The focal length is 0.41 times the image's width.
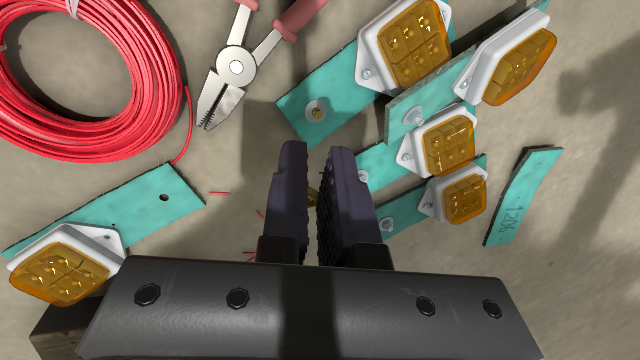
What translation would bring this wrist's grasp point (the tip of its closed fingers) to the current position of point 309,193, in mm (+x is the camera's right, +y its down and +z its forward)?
(-1, 9, 2)

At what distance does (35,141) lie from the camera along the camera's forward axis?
165 millimetres

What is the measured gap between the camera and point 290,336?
0.180 ft

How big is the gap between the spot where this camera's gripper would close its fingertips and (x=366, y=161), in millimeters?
128

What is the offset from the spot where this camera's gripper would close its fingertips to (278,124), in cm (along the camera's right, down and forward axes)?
(-2.9, -4.2, 8.9)

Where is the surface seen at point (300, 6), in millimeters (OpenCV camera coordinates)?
(-12, -110, 173)

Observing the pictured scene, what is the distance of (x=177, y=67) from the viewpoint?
172mm

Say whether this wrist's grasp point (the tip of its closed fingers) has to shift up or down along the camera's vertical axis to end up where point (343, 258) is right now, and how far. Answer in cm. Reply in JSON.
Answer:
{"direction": "down", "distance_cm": 2.7}

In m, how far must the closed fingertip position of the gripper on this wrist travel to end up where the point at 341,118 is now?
0.105

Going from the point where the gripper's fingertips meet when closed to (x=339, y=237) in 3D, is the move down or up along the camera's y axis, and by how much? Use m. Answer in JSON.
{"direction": "down", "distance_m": 0.021}

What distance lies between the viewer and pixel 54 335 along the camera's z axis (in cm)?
22.3

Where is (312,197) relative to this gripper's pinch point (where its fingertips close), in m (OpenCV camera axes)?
(0.000, 0.011, 0.005)

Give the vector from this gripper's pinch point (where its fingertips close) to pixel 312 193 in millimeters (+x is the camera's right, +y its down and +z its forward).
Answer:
(0, 9, 4)

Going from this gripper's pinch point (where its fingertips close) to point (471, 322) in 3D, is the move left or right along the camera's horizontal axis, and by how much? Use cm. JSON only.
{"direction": "right", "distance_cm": 3.9}

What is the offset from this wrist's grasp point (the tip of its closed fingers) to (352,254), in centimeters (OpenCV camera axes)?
(1.3, 2.4, -5.0)

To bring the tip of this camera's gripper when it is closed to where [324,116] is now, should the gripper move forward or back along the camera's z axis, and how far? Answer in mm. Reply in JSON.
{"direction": "forward", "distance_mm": 85}

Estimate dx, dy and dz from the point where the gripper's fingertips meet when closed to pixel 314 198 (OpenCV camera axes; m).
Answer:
(0.001, 0.012, 0.005)
